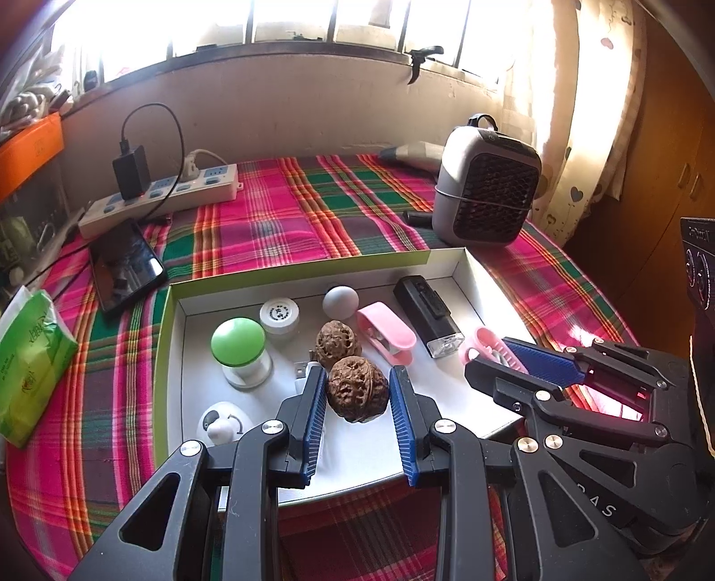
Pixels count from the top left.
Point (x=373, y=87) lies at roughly 16 inches from the camera.
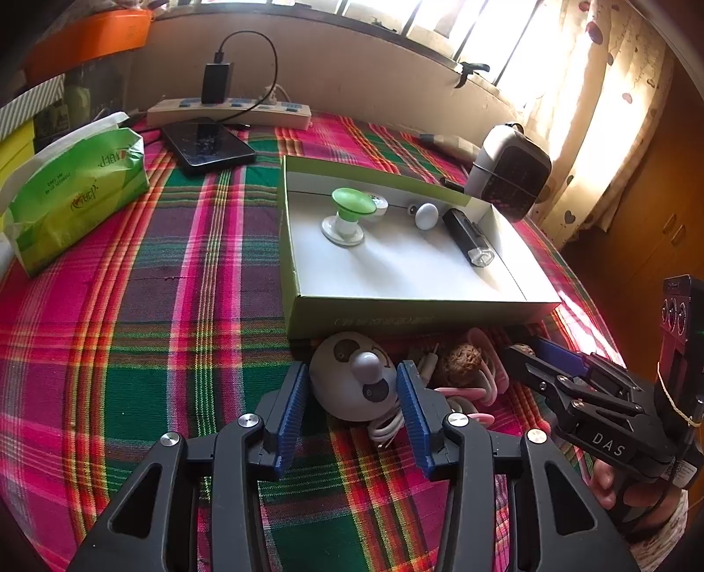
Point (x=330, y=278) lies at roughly 7 inches from the camera.
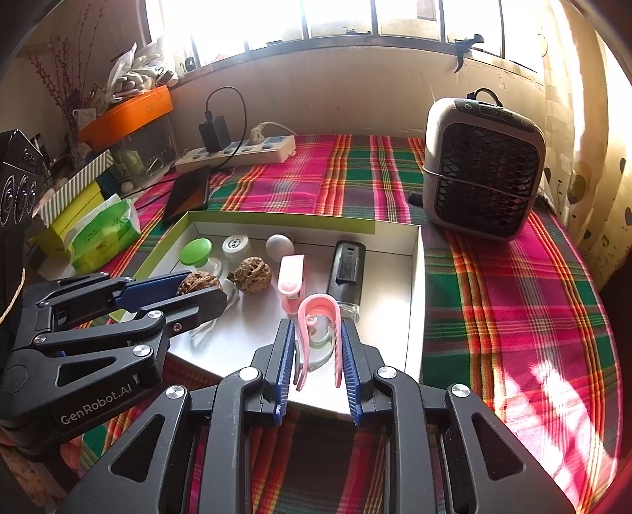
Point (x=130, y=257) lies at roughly 10 inches from the camera.
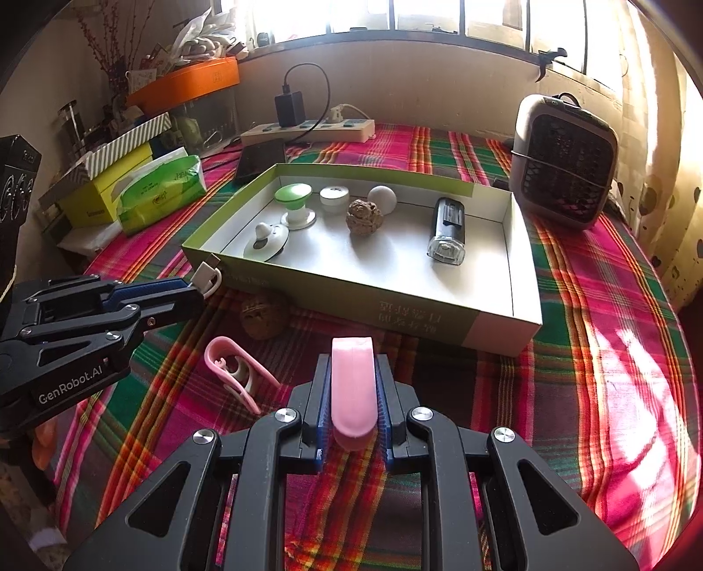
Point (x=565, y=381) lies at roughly 5 inches from the camera.
